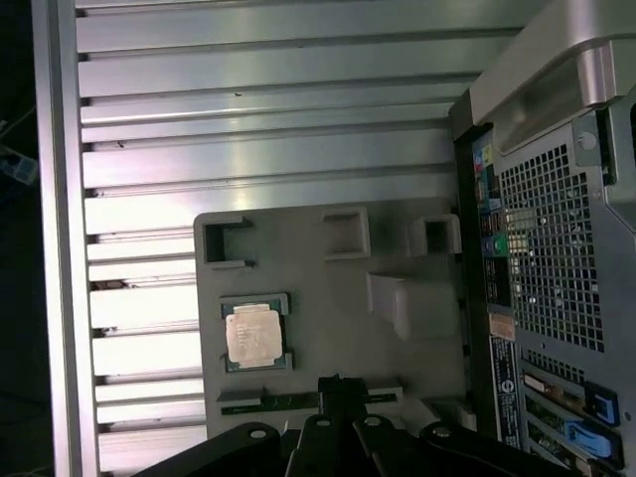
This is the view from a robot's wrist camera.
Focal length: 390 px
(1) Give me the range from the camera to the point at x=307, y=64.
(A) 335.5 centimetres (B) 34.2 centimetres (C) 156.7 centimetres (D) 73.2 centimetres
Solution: (B)
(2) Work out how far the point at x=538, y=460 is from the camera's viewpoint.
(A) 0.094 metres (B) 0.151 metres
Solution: (A)
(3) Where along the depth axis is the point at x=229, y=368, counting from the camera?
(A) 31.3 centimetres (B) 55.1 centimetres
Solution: (A)
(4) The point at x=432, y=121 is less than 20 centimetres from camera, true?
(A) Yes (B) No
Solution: (B)
